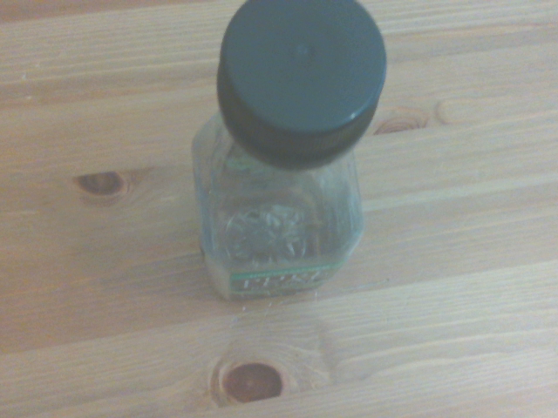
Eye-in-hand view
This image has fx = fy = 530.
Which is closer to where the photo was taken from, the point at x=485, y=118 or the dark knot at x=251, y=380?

the dark knot at x=251, y=380

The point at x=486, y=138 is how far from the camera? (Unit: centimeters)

32.7 cm

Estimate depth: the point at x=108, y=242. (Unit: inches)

11.5 in

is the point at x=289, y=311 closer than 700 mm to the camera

yes

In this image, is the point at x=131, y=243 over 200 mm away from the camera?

yes

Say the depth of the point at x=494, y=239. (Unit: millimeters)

307 mm

